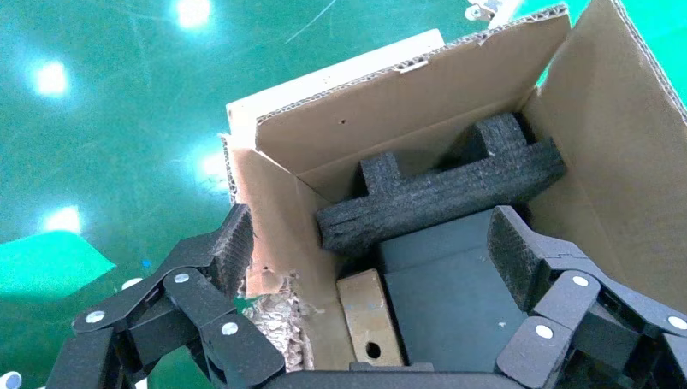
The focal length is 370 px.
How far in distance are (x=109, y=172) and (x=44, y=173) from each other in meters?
0.10

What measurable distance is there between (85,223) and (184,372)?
23.7cm

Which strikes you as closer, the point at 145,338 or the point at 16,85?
the point at 145,338

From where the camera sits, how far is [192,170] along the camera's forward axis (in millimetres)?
473

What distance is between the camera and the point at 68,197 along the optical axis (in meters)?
0.50

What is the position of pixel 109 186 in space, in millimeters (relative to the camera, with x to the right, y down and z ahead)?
(-307, -10, 491)

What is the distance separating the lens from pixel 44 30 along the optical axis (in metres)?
0.54

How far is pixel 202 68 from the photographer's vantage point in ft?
1.61

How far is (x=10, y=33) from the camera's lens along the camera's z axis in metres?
0.55

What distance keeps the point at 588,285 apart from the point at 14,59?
0.73 m

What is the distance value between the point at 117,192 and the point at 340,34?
351mm

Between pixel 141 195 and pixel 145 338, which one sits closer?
pixel 145 338

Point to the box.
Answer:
(365, 309)

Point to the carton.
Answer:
[417,101]

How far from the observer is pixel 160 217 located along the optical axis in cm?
47.2

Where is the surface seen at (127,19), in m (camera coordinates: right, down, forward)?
(-0.299, -0.243, 0.520)

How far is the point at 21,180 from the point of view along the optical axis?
1.696 feet

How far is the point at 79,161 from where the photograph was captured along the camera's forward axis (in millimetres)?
505

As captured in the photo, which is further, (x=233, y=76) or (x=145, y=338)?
(x=233, y=76)
